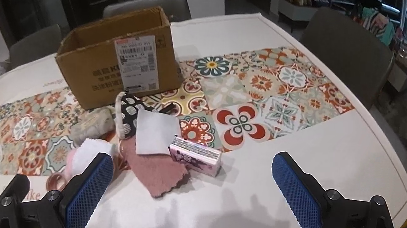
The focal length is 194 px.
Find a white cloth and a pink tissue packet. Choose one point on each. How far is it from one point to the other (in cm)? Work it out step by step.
White cloth: pixel (155, 132), depth ≈ 31.0 cm
Pink tissue packet: pixel (196, 157), depth ≈ 24.5 cm
Gap across the image ≈ 6.9 cm
Depth gap = 31.0 - 24.5 = 6.5 cm
Total distance = √(gap across the image² + depth gap²) = √(6.9² + 6.5²) = 9.5 cm
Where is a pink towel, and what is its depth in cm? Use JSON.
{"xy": [158, 173], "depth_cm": 26.9}
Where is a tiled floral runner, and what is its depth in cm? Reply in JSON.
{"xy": [268, 94], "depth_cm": 39.3}
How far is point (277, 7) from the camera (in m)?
2.375
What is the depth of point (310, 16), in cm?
200.4
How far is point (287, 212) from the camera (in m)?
0.218
